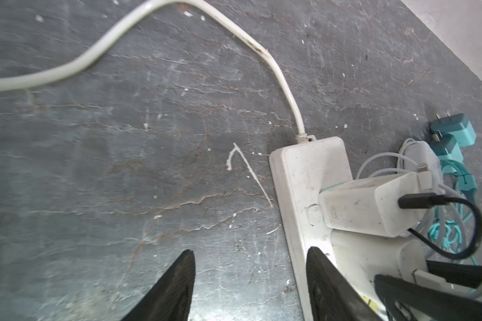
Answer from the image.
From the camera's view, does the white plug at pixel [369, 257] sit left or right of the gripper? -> right
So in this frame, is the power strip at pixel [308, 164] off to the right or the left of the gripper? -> right
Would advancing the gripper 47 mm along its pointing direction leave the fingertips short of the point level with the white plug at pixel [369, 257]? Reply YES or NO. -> NO
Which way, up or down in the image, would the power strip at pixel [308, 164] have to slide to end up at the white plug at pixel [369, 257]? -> down
